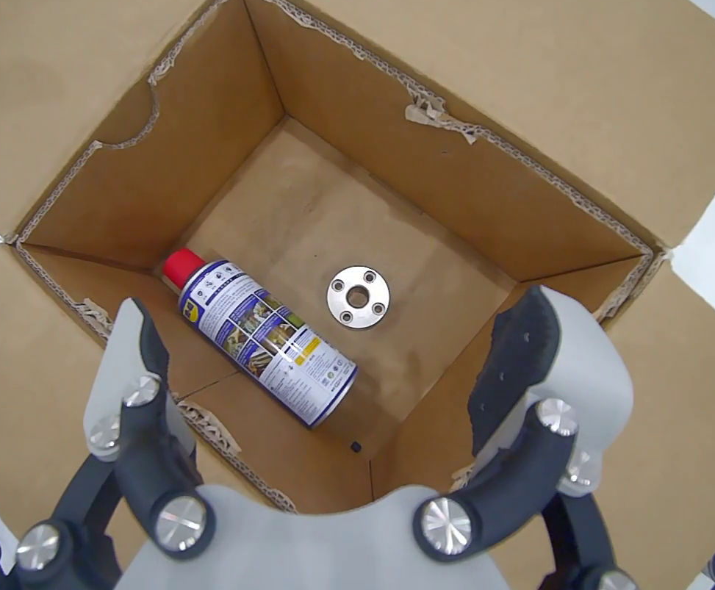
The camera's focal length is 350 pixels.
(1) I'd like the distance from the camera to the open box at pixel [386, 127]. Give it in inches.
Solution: Approximately 10.0 in.
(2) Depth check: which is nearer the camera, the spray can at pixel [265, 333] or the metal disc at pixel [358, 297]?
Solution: The spray can, it seems.
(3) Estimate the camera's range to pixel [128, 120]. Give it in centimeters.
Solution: Looks like 21.1 cm.
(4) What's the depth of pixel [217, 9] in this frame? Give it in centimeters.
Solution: Depth: 20.7 cm.
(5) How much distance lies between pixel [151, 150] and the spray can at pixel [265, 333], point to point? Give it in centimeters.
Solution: ~16.1 cm
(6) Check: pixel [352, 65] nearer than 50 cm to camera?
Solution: yes
